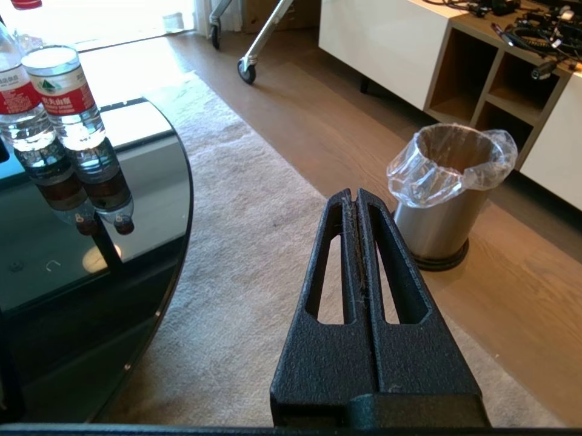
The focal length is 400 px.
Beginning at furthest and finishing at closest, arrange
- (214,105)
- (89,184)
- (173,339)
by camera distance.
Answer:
1. (214,105)
2. (173,339)
3. (89,184)

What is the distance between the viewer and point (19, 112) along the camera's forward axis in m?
0.568

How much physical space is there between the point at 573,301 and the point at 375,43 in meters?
1.044

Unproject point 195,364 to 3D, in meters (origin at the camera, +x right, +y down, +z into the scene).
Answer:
(-0.197, 0.306, 0.830)

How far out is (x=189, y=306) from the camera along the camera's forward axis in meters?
0.927

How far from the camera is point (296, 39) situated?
196.1 cm

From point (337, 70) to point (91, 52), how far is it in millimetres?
1093

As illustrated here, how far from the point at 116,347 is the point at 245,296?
22.21 inches

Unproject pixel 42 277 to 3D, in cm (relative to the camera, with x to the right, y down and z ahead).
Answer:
(-26.9, 6.5, 44.7)

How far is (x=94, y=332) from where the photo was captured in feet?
1.309

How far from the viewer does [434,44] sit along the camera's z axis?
1.190 m

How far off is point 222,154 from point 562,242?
106.0cm

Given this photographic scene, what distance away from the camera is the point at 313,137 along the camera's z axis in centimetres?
140.5

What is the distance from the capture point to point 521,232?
1086 mm

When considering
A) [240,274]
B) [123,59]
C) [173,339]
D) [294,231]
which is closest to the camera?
[173,339]

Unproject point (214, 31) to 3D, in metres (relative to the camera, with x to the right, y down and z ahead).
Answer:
(-0.347, -0.858, 1.858)

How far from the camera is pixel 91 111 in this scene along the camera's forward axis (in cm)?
58.7

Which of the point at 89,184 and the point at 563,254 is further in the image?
the point at 563,254

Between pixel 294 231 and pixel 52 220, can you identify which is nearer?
pixel 52 220

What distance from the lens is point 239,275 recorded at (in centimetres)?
98.7

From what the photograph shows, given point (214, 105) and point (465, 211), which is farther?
point (214, 105)

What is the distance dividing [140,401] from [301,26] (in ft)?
6.321

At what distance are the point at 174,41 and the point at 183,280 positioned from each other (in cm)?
139.8
